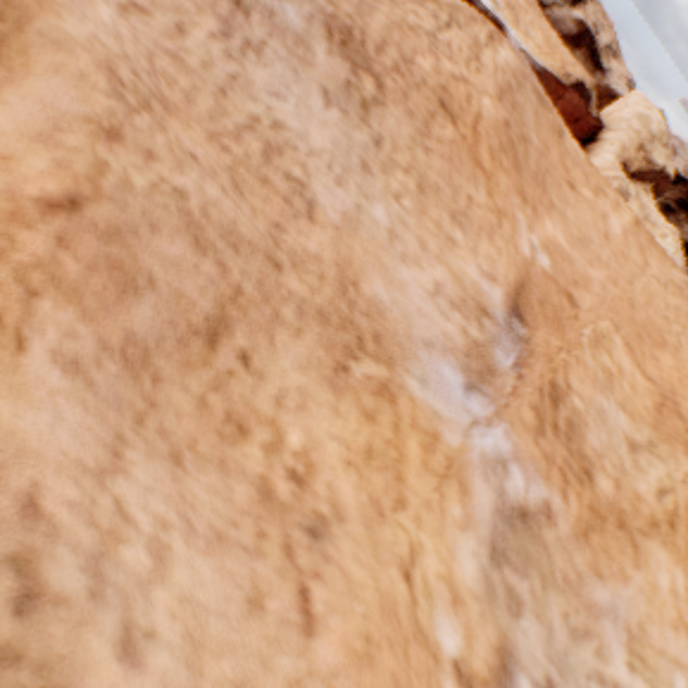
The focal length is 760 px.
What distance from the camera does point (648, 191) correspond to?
147 feet

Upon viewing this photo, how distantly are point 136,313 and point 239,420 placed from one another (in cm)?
92

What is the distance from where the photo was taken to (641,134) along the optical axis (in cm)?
4271

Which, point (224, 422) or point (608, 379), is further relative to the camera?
point (608, 379)

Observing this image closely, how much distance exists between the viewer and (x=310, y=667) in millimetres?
3528

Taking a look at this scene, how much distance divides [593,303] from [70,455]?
6691 millimetres

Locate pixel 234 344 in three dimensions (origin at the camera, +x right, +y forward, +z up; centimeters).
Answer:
(-74, 497, 0)

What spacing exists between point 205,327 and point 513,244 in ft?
13.5

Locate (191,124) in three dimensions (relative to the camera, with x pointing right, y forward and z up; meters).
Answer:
(-1.17, 5.68, 1.65)

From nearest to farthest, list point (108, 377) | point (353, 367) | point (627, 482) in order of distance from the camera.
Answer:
point (108, 377)
point (353, 367)
point (627, 482)

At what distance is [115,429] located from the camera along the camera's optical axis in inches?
150

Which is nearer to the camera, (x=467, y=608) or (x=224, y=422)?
(x=224, y=422)

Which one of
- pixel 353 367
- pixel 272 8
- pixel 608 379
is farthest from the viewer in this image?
pixel 608 379

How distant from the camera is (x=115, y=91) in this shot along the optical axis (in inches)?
201

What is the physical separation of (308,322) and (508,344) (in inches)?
85.2

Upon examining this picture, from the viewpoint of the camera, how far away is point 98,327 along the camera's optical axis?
160 inches

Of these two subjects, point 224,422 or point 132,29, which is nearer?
point 224,422

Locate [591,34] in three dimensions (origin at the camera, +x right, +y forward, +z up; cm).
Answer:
(1582, 5204, 2012)

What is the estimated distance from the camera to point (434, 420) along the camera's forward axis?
5.98 metres

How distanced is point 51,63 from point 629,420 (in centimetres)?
659

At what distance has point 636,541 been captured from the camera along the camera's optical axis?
24.1 feet

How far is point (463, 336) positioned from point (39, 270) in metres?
3.88

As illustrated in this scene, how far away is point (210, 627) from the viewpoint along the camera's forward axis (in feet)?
10.8
